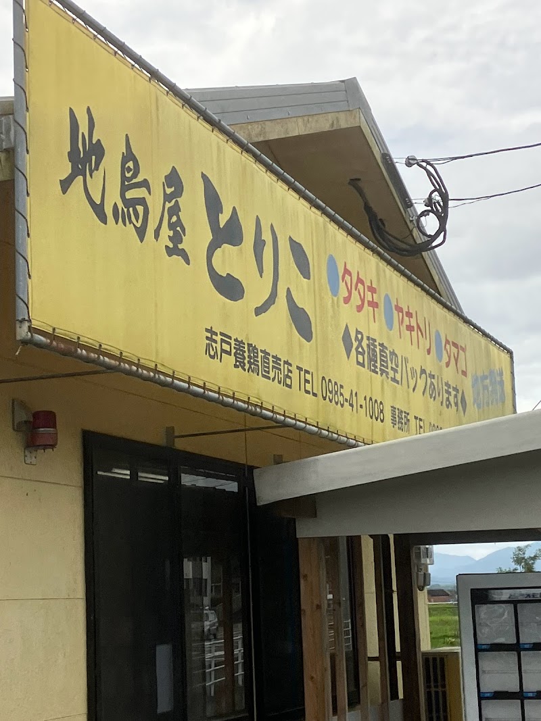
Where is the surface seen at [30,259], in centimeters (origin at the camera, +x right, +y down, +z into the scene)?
(-111, -46, 464)

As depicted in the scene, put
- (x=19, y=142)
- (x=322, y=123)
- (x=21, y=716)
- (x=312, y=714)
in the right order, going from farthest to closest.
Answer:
(x=322, y=123)
(x=312, y=714)
(x=21, y=716)
(x=19, y=142)

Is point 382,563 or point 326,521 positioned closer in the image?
point 326,521

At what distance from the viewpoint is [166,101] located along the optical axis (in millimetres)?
6137

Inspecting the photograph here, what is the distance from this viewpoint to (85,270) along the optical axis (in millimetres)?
5059

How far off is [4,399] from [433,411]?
5845 millimetres

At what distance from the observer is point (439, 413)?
446 inches

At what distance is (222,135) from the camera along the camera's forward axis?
6.84 metres

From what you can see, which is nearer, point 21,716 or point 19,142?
point 19,142

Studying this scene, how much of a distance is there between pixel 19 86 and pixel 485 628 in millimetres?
4583

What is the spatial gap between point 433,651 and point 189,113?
8.82 meters

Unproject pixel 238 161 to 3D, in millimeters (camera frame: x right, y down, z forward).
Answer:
(-223, -1387, 6996)

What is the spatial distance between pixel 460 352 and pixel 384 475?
5.90 meters

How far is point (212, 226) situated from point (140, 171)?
2.89ft

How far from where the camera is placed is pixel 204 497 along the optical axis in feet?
29.5

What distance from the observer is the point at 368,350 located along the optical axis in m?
9.17

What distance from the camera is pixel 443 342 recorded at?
11.6m

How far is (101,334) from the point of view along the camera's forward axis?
5.14m

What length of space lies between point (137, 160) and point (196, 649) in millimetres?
4525

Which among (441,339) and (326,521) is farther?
(441,339)

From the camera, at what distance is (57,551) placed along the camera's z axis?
22.3 feet

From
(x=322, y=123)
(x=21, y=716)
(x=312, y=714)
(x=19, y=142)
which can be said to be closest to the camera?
(x=19, y=142)

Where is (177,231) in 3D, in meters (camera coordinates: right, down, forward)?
(-0.55, -0.77, 5.99)
